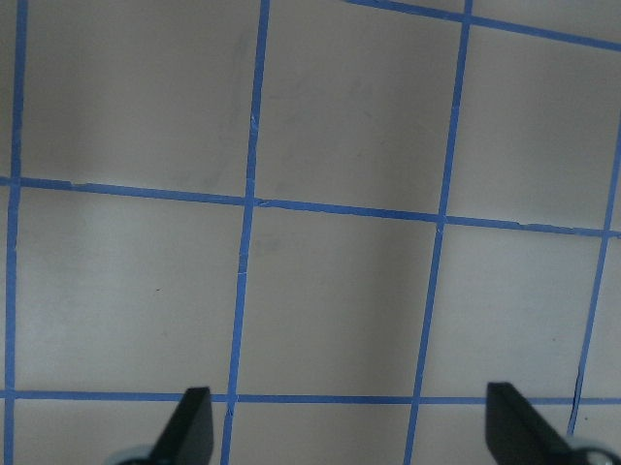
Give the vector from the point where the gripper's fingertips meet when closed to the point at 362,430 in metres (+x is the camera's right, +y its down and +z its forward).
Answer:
(0.052, 0.196, 0.416)

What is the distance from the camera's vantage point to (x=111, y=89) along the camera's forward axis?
0.476 metres

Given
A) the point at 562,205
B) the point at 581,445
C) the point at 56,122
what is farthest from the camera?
the point at 581,445

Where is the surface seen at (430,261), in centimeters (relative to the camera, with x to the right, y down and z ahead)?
(14.6, 3.6, 56.1)

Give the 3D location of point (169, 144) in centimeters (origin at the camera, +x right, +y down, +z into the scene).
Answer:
(-15.7, -9.6, 49.4)

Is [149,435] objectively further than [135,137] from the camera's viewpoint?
Yes

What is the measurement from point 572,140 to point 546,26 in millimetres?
144

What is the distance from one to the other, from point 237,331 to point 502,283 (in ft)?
1.116

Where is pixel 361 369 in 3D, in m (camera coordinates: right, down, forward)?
(0.061, 0.172, 0.565)

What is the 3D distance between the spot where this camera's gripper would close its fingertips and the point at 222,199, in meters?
0.380

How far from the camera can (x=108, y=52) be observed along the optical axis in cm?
47.1

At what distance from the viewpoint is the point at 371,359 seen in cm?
56.5

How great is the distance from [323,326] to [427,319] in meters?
0.133

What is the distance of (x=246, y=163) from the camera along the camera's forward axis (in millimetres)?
509

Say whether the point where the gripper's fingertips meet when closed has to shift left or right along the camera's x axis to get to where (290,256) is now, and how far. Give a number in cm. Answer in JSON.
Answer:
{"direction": "left", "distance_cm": 3.8}

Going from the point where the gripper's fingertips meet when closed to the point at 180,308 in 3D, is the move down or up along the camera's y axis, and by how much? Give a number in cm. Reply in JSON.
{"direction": "down", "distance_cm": 3.0}

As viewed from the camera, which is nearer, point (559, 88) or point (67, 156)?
point (67, 156)

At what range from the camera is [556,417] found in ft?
2.034

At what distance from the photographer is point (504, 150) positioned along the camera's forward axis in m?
0.558

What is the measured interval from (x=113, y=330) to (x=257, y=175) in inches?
9.44

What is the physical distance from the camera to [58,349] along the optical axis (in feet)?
1.650

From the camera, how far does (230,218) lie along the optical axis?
0.514m

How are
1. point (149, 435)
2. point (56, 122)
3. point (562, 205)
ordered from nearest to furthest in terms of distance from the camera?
point (56, 122), point (149, 435), point (562, 205)

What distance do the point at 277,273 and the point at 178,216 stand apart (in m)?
0.130

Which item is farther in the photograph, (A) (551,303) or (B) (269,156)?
(A) (551,303)

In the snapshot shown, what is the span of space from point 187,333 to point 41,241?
0.613ft

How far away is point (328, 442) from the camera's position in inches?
22.46
